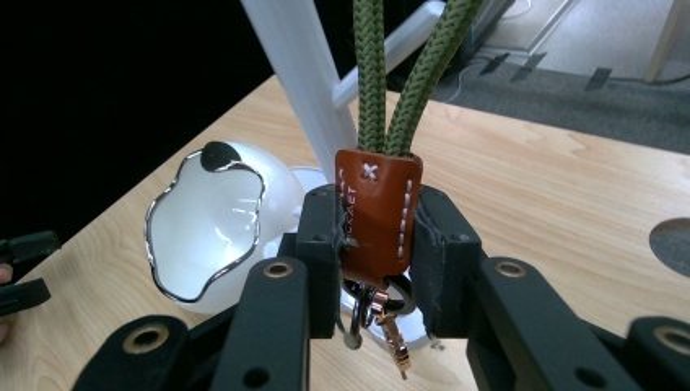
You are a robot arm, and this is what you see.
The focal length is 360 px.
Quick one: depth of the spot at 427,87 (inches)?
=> 3.0 inches
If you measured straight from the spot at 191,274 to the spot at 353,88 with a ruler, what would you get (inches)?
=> 9.6 inches
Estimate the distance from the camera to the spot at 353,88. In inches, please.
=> 4.8 inches
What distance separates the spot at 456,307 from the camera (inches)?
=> 3.0 inches
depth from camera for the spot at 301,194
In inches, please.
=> 10.7 inches
